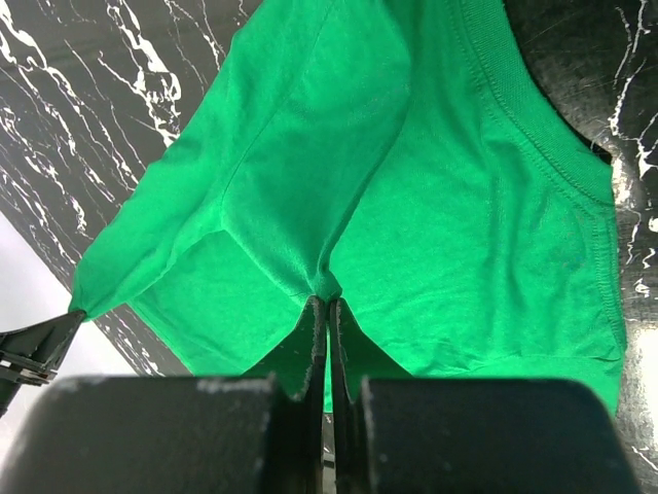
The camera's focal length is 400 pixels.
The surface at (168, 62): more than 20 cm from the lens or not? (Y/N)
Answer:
Y.
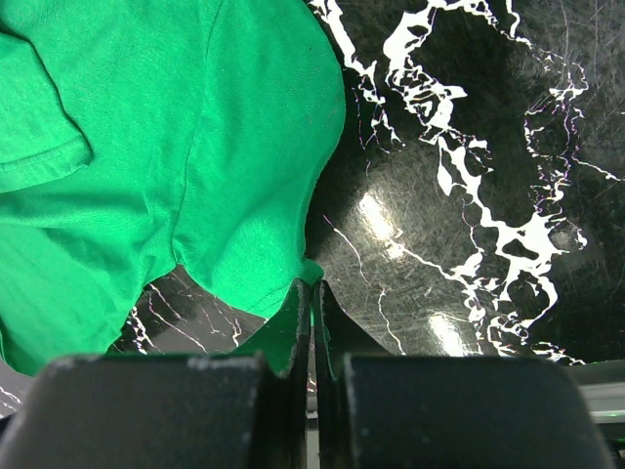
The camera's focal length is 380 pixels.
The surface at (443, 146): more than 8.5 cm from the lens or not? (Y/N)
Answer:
Y.
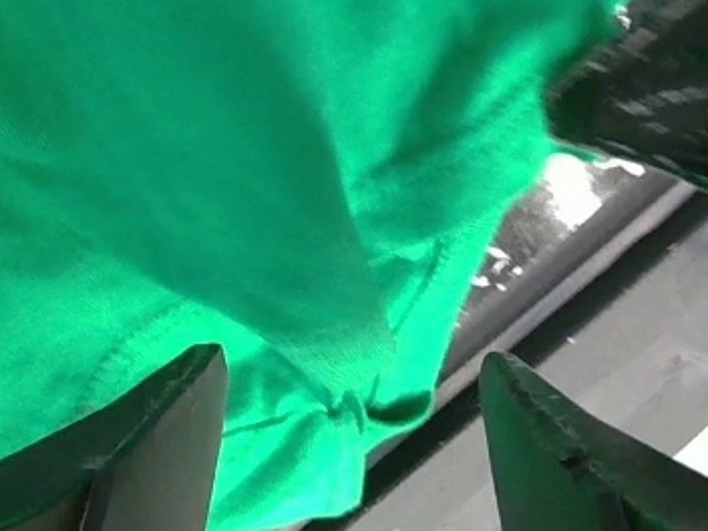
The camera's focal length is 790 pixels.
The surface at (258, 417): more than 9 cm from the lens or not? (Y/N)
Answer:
Y.
